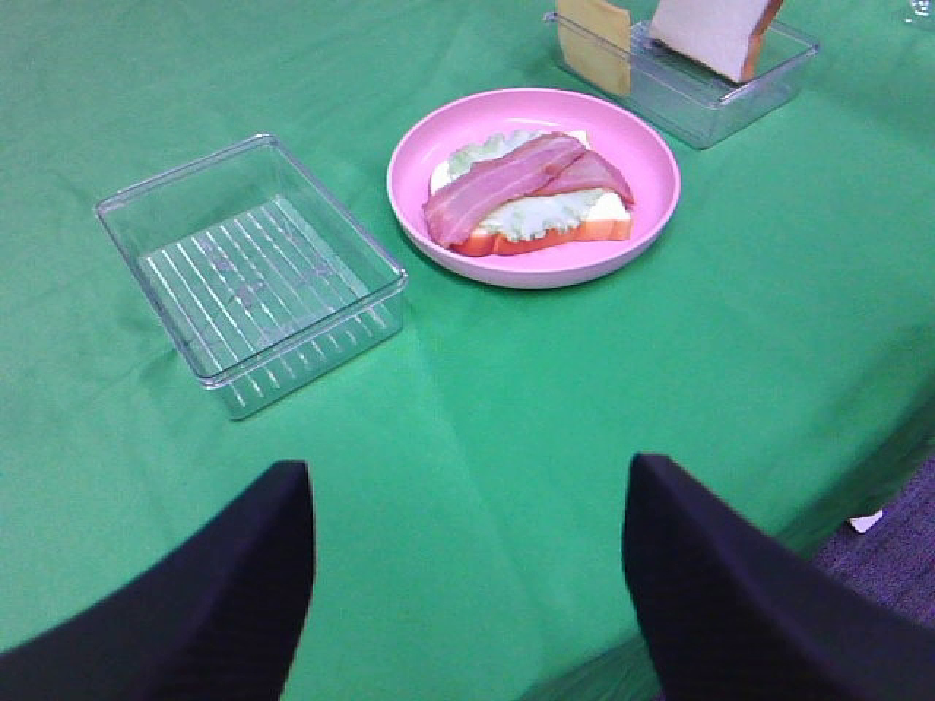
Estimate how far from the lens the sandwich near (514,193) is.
50.9 cm
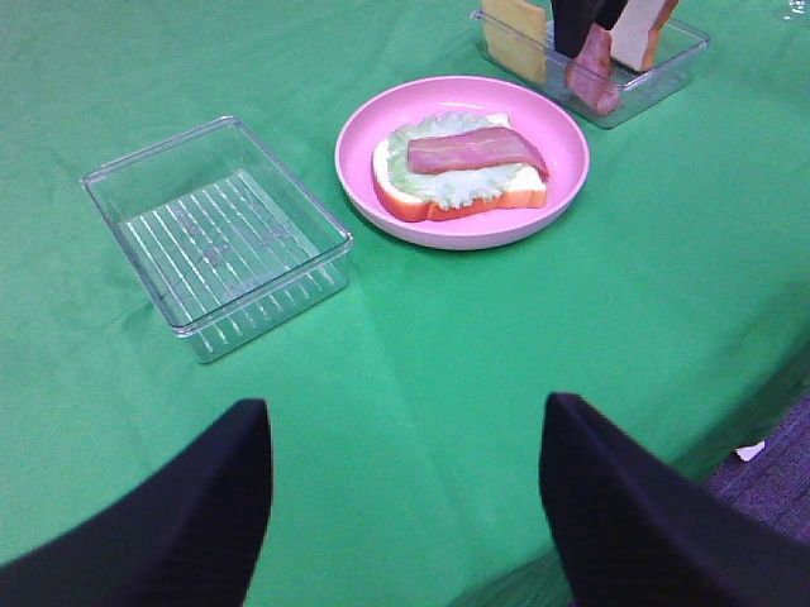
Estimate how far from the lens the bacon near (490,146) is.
51.8 cm
